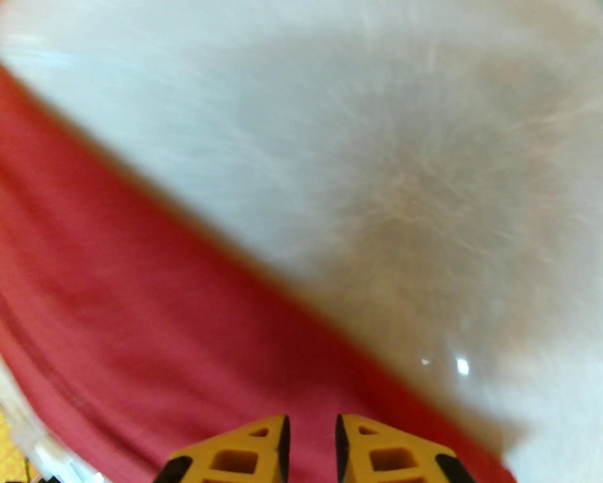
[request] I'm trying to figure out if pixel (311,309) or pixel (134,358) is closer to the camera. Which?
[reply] Pixel (311,309).
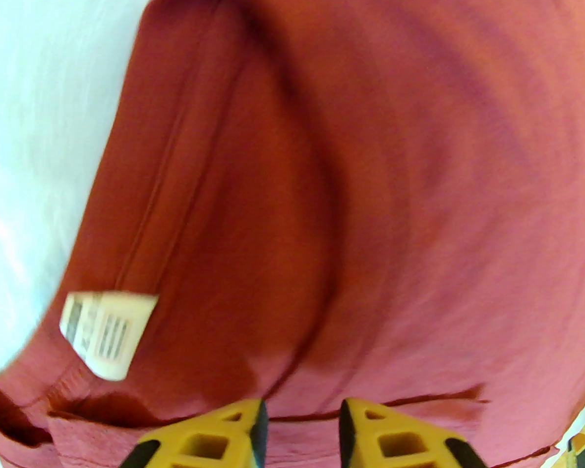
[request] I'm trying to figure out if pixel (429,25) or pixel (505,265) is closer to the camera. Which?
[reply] Pixel (429,25).
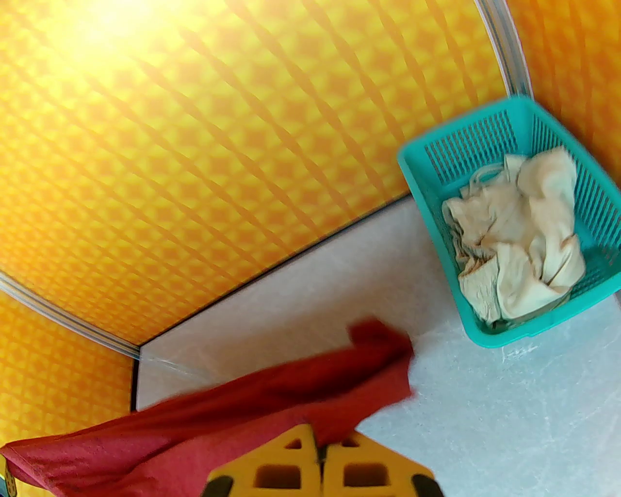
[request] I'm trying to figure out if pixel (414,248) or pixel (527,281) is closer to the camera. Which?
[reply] Pixel (527,281).
